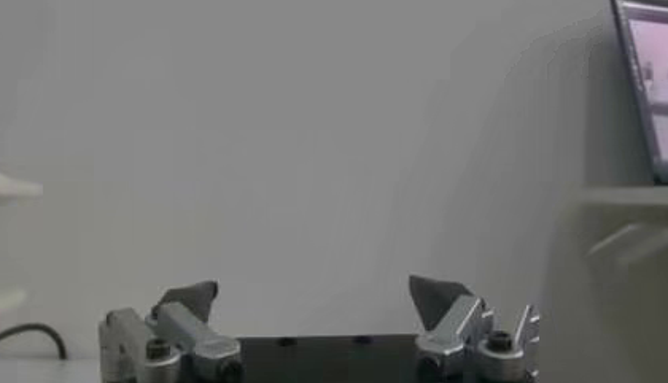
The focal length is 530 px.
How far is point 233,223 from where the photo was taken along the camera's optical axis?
0.634 m

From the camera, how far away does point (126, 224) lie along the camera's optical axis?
60.8 cm

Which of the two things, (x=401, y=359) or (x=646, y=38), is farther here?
(x=646, y=38)

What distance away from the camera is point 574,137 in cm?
73.4

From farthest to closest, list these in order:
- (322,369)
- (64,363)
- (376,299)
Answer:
(376,299) → (64,363) → (322,369)

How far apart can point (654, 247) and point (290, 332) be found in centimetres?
43.1

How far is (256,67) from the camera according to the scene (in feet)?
2.102

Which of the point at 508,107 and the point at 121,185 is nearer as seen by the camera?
the point at 121,185

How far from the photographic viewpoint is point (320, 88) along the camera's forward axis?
659 millimetres

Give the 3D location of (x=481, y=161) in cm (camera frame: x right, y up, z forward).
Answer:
(19.2, 4.0, 70.5)

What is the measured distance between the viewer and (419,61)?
0.688 m

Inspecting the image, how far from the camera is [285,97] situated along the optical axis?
25.57 inches

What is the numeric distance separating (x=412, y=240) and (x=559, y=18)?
0.370m

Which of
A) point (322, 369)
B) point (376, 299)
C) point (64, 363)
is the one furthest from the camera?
point (376, 299)

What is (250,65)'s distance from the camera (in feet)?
2.097

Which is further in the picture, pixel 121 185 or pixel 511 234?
pixel 511 234

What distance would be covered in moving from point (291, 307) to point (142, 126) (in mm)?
282

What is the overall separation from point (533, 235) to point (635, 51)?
0.268m

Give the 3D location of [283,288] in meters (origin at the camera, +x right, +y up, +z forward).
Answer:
(-0.062, -0.118, 0.645)

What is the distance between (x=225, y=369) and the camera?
0.478ft

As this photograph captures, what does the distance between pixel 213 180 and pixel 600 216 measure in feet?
1.697

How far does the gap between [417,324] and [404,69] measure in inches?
12.88

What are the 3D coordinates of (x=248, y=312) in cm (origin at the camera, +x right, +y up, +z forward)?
(-10.3, -14.5, 63.5)
